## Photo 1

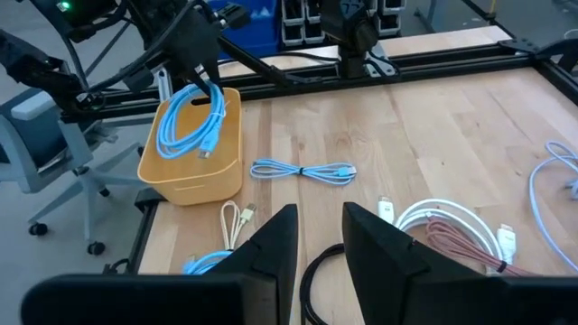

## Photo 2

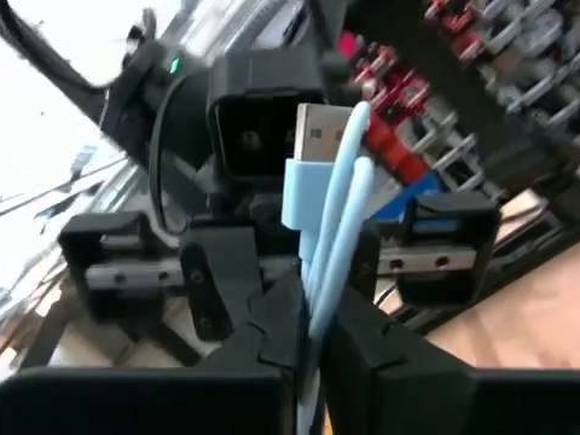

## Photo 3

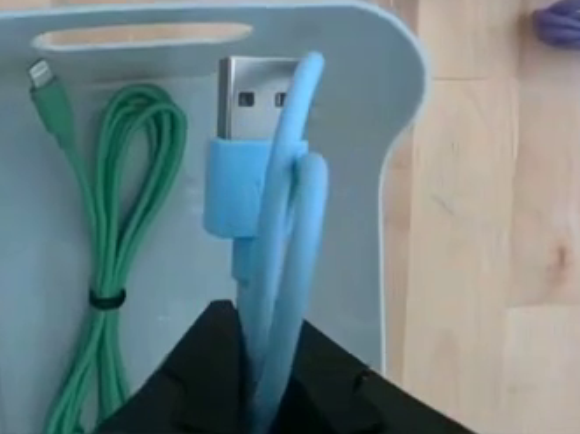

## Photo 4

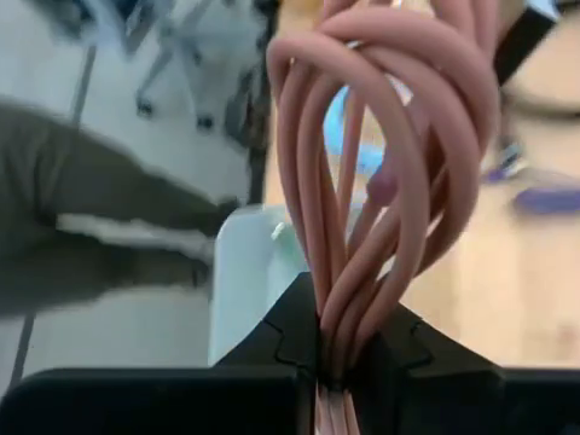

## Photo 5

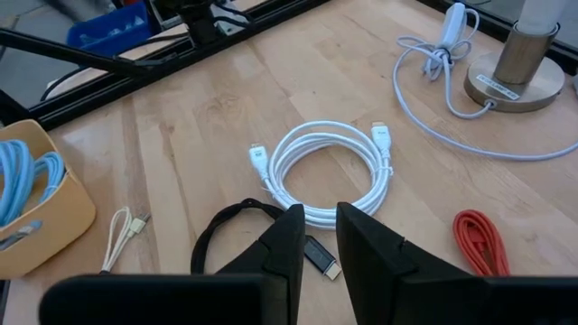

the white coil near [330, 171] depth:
348 mm
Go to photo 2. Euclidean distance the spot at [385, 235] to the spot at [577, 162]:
455 mm
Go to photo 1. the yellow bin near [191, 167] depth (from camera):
511 mm
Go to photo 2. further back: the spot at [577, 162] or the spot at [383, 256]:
The spot at [577, 162]
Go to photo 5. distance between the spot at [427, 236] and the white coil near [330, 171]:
124 mm
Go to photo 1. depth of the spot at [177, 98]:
453 mm
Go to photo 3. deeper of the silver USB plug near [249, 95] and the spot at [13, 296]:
The spot at [13, 296]
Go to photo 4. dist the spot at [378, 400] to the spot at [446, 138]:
45 mm
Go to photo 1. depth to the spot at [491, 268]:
335 mm
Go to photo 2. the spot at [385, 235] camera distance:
179 mm
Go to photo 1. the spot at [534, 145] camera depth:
458 mm
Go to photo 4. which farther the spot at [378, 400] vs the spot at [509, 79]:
The spot at [509, 79]
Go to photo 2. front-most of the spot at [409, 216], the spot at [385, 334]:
The spot at [385, 334]
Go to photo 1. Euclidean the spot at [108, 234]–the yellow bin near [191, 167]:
1215 mm
